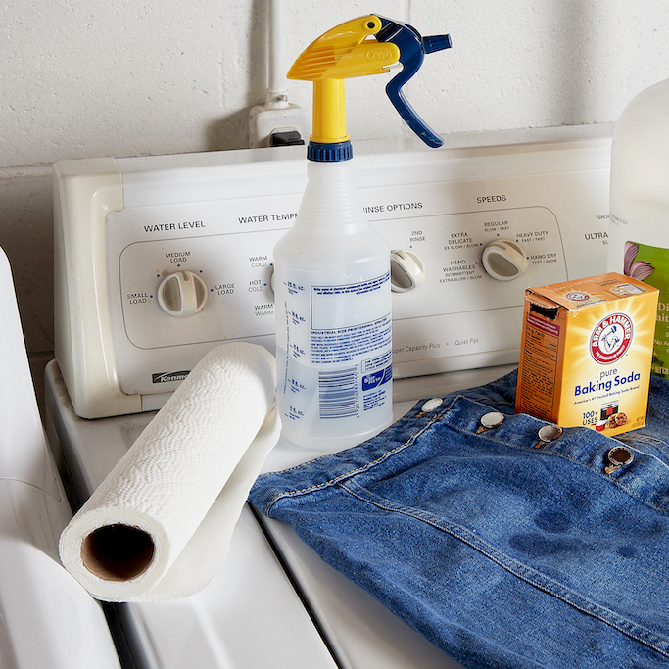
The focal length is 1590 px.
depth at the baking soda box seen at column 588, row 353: 1.35 m
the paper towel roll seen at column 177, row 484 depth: 1.14 m
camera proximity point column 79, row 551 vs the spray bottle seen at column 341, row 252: point column 79, row 551
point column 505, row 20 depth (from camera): 1.70 m
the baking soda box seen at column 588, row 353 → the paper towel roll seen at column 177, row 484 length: 0.38 m
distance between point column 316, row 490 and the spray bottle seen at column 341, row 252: 0.20 m
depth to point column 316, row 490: 1.27 m
